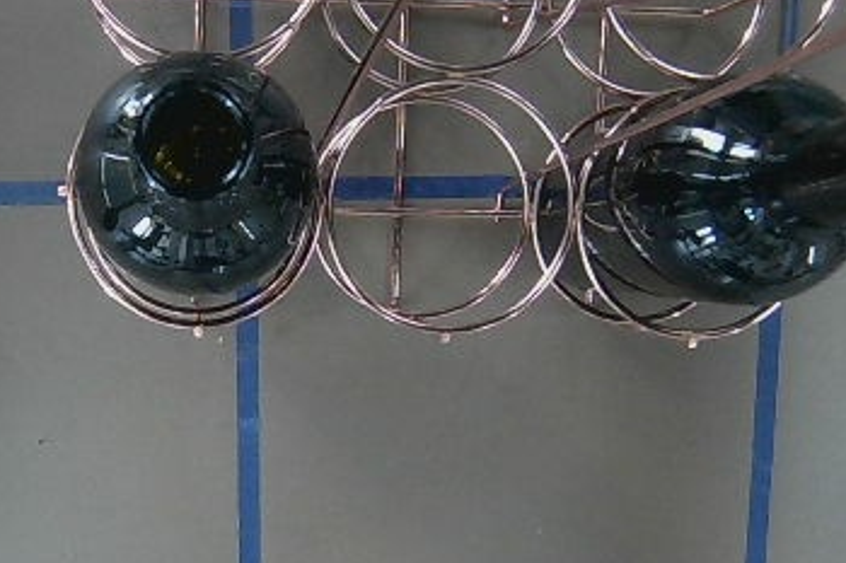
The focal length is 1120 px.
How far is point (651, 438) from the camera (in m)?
0.516
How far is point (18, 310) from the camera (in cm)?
49.1
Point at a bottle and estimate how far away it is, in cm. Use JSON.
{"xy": [192, 182], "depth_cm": 23.6}
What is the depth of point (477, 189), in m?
0.494
